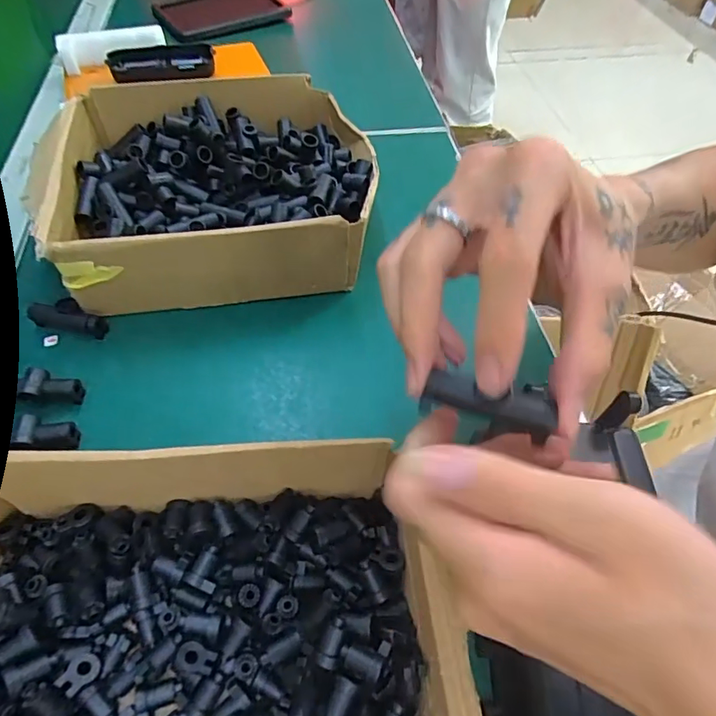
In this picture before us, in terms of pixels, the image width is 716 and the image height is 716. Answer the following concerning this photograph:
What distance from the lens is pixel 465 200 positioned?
0.185m

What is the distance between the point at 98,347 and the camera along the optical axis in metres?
0.352

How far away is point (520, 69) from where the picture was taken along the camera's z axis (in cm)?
214.8

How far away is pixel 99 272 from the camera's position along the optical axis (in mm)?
326

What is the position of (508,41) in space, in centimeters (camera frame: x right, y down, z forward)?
(67.8, -142.9, 223.0)

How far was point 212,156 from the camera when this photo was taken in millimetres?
421

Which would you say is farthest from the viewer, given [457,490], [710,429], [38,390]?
[710,429]

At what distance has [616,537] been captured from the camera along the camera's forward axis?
0.140m

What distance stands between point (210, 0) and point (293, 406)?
0.690 metres

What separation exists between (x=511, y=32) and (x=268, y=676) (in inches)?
105.20

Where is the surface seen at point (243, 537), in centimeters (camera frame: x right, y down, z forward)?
(-5.8, 9.0, 24.6)

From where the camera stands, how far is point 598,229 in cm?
18.7

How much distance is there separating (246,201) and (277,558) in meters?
0.289

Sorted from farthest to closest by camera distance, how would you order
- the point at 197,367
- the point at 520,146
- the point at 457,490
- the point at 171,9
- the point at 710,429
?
the point at 710,429 → the point at 171,9 → the point at 197,367 → the point at 520,146 → the point at 457,490

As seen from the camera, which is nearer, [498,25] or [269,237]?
[269,237]

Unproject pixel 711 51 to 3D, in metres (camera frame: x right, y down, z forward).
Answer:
(1.557, -1.349, 2.169)

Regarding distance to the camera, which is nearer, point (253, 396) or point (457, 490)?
point (457, 490)

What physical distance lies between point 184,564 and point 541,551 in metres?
0.172

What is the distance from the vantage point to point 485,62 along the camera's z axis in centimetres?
110.1

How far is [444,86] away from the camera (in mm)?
1147

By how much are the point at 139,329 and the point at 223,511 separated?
0.177m

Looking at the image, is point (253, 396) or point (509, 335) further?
point (253, 396)

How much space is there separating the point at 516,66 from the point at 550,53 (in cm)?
24.0
